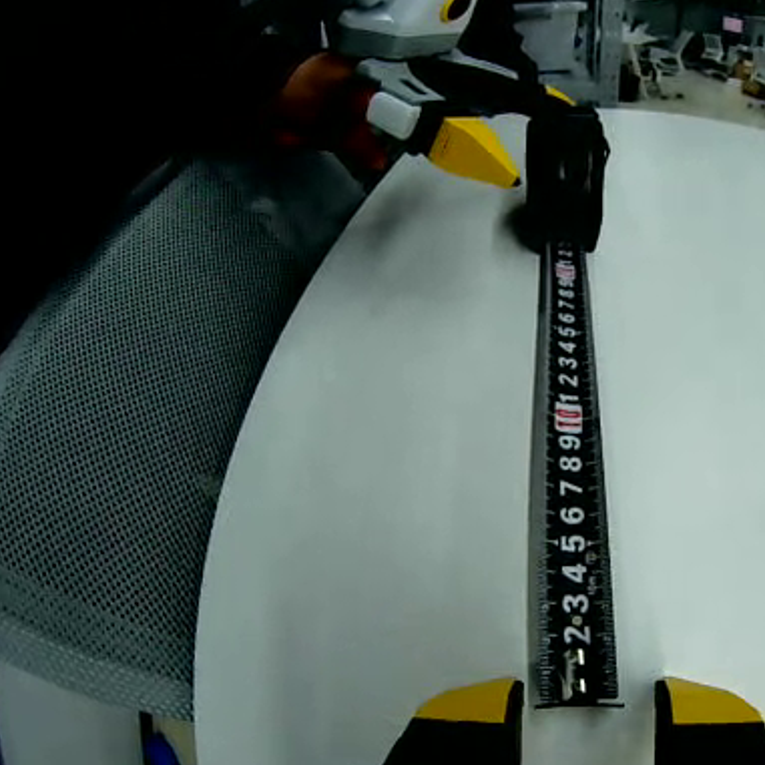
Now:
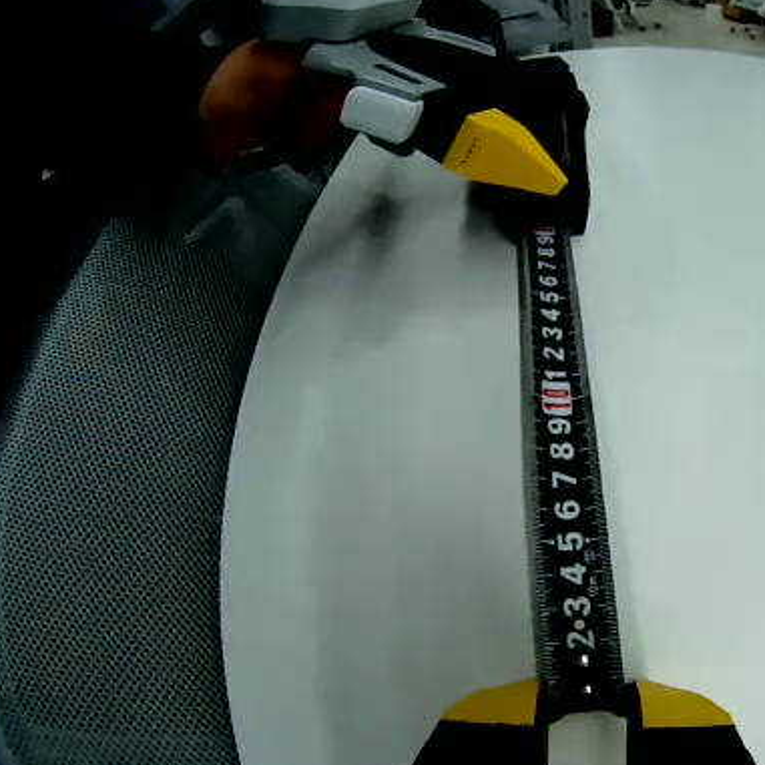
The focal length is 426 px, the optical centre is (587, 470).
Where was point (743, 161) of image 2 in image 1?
[733, 207]
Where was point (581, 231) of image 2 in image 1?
[592, 249]
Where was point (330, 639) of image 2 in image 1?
[320, 534]
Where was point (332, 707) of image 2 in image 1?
[305, 602]
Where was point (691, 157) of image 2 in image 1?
[689, 200]
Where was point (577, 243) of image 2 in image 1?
[587, 252]
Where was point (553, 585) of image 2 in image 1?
moved
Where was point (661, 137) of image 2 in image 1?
[666, 183]
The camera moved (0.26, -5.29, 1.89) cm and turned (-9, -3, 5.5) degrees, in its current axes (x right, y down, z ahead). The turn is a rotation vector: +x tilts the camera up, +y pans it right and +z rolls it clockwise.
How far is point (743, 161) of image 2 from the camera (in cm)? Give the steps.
Match in image 1: (733, 207)
Lens distortion: too large to triangulate
Estimated depth ≈ 21.0 cm
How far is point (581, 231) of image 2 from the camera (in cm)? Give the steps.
Match in image 1: (592, 249)
Lens distortion: too large to triangulate
Estimated depth ≈ 18.2 cm
